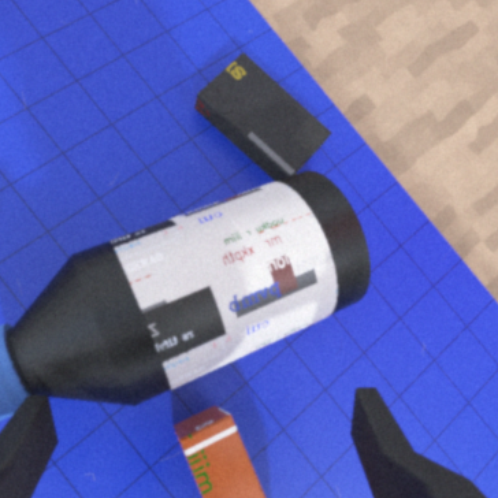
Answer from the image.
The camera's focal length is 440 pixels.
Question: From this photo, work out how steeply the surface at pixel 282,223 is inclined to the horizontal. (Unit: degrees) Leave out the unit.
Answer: 15

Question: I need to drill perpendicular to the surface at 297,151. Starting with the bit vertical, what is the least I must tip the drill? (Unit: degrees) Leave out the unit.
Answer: 0

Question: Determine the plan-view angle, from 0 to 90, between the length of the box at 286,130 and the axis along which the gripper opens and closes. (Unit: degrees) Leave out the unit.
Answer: 42

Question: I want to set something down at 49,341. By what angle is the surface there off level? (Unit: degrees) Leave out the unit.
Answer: 31

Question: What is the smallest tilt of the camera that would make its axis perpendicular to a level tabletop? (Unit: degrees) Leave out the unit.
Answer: 20

